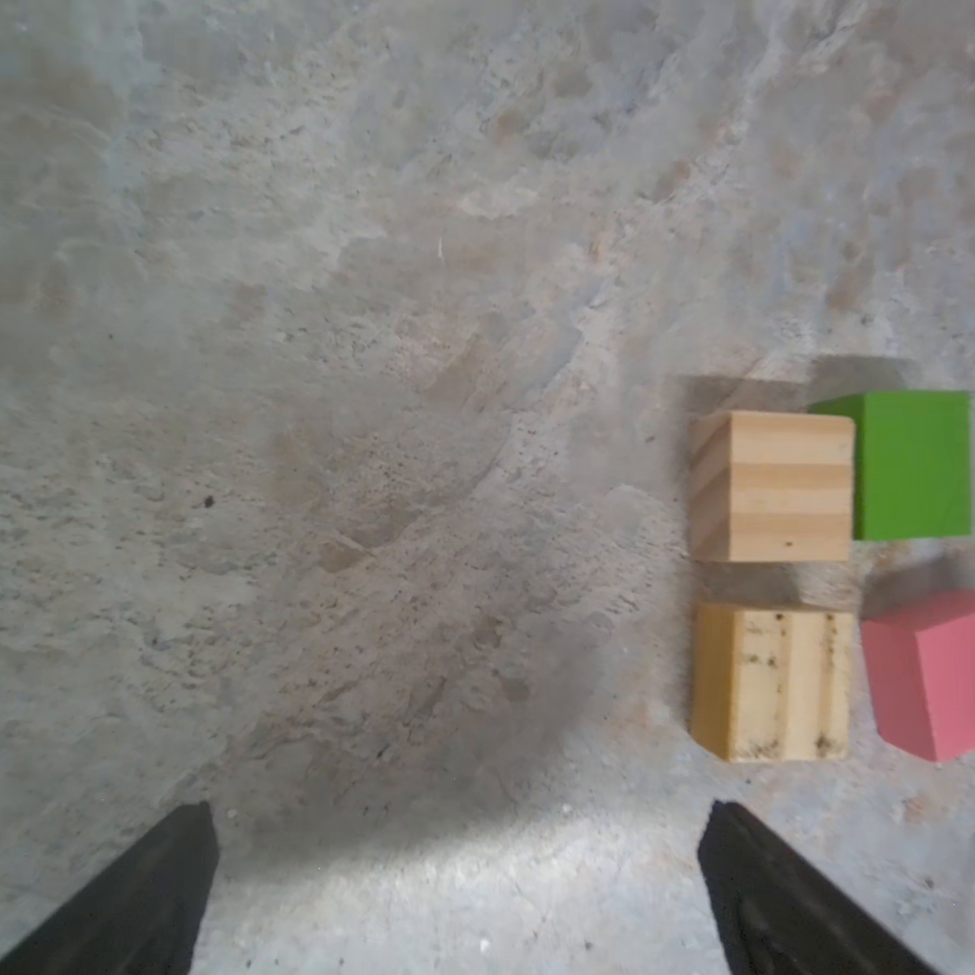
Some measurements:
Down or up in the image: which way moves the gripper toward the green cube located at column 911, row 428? Up
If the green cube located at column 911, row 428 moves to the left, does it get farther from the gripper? No
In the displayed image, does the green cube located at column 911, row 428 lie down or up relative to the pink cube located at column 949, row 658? Up
